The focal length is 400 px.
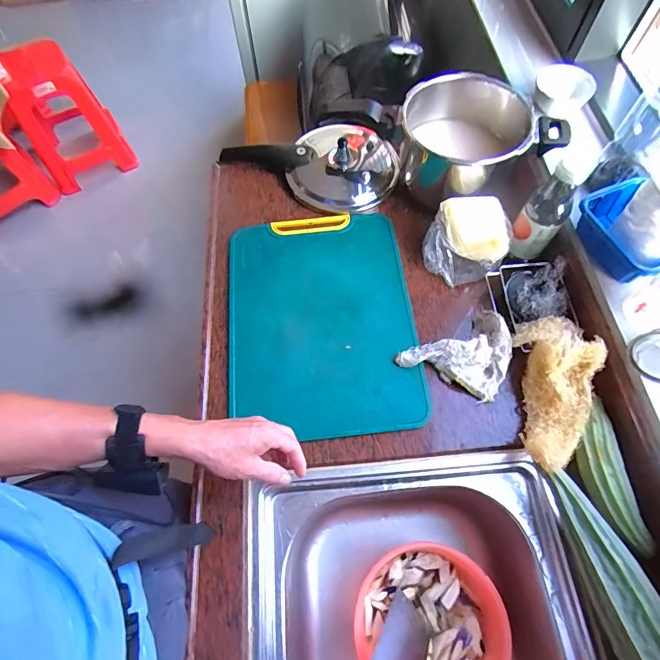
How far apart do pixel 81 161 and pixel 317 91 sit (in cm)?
130.6

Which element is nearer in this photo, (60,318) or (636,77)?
(636,77)

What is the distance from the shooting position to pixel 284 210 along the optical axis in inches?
29.84

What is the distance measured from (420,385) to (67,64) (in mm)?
1895

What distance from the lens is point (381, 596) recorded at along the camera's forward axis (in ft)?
2.060

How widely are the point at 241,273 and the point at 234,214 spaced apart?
14.6cm

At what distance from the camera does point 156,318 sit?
2.086m

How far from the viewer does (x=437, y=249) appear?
65.6 cm

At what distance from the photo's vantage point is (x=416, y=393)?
602 millimetres

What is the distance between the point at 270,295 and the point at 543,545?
0.549 m

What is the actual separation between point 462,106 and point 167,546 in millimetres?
790

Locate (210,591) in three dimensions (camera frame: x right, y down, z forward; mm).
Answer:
(-152, 332, 510)

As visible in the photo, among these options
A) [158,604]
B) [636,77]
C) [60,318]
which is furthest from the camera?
[60,318]

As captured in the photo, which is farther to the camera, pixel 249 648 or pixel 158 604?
pixel 249 648

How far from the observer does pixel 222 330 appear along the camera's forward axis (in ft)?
2.224

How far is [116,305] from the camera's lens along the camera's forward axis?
79.67 inches

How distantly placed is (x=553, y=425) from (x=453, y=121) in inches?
21.82

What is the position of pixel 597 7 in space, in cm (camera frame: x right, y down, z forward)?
(45.7, -55.1, 68.7)

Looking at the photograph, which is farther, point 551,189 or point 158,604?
point 551,189

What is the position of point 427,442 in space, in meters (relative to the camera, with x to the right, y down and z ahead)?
(0.140, 0.162, 0.578)

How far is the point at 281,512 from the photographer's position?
1.871 feet

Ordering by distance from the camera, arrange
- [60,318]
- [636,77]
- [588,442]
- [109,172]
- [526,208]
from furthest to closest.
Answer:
1. [60,318]
2. [109,172]
3. [636,77]
4. [526,208]
5. [588,442]

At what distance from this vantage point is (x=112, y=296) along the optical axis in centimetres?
199.4
